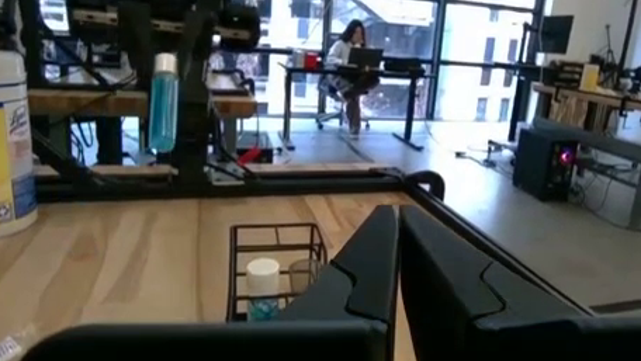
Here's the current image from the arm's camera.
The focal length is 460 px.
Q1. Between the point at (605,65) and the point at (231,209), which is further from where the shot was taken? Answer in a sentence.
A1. The point at (605,65) is deeper.

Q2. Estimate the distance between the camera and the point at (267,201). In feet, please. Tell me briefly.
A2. Maybe 2.4 feet.

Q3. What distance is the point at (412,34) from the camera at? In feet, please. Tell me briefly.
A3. 15.6 feet, roughly.

